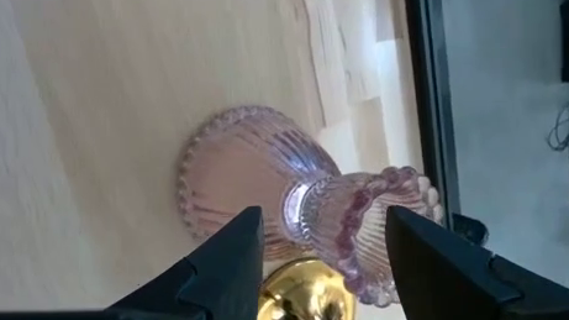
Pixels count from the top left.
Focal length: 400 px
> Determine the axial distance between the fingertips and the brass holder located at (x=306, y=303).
59 mm
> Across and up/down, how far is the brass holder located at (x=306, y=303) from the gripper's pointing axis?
5 mm left / 75 mm down
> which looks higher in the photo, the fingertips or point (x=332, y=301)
the fingertips
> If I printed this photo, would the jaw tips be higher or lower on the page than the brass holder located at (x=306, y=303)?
higher
